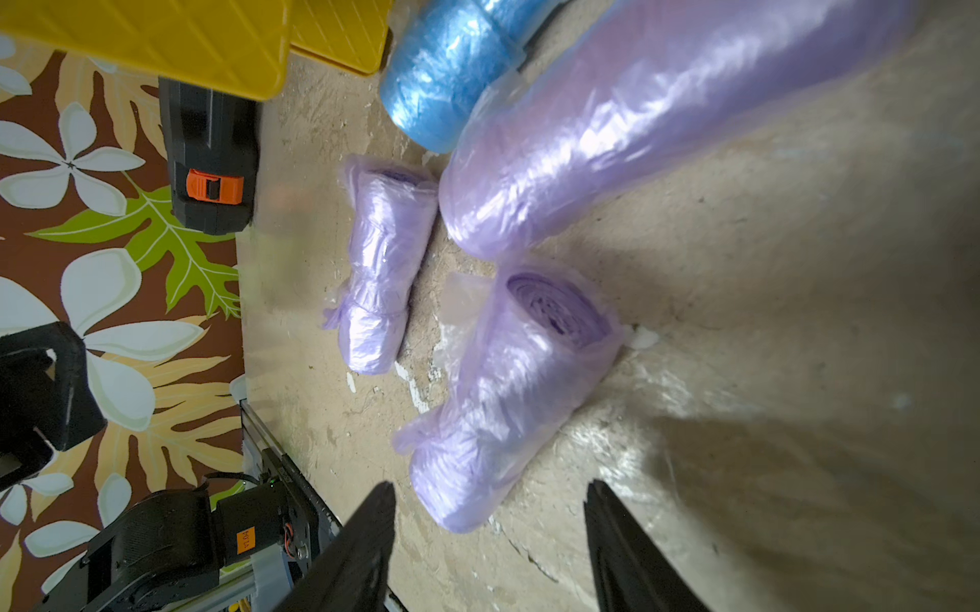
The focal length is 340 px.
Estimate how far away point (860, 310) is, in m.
0.071
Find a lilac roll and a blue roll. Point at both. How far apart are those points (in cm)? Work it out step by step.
Lilac roll: at (546, 338), depth ~ 8.9 cm
Blue roll: at (464, 41), depth ~ 10.7 cm
Gap across the image ~ 8.8 cm
Depth gap = 10.7 - 8.9 = 1.8 cm
Straight-line distance = sqrt(gap across the image**2 + depth gap**2) = sqrt(8.8**2 + 1.8**2) = 9.0 cm
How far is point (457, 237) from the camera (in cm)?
11.3
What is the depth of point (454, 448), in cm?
12.0
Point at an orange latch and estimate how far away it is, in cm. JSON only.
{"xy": [209, 187], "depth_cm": 40.5}
